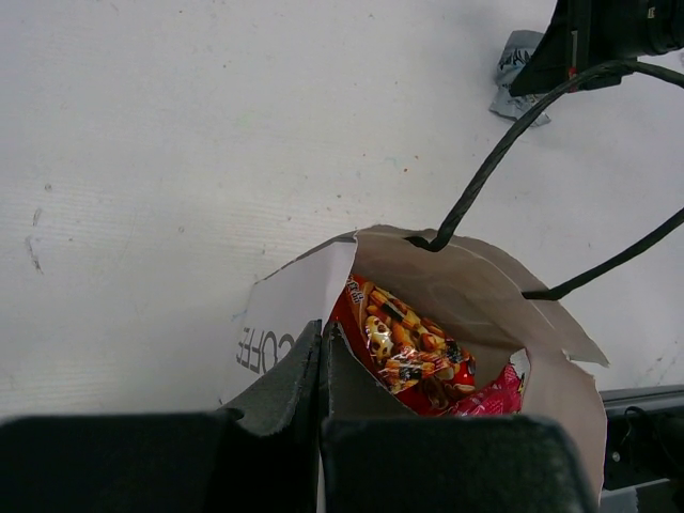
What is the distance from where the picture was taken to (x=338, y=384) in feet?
0.295

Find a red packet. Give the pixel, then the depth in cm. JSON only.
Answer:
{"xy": [404, 343], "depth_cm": 18.9}

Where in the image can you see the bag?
(286, 316)

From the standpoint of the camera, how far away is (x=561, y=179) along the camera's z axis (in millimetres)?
472

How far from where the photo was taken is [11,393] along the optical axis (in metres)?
0.274

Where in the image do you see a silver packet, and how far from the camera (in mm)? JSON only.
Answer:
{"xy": [512, 73], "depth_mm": 433}

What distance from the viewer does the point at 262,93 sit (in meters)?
0.359

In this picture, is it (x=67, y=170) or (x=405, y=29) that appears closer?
(x=67, y=170)

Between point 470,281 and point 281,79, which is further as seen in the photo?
point 281,79

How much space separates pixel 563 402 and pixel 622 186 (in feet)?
1.408

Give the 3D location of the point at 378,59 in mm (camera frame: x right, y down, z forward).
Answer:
(29, -196, 405)

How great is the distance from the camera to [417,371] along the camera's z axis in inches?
7.43

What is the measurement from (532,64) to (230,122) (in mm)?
295

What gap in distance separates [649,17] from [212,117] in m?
0.341

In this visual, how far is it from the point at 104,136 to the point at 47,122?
0.037 m

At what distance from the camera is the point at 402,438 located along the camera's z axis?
0.033 m

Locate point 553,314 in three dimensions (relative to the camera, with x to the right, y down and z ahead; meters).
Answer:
(0.086, 0.023, 0.174)

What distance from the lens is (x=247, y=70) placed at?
35.7 centimetres

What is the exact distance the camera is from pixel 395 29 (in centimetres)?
41.6

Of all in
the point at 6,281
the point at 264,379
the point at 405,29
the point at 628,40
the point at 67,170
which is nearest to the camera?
the point at 264,379
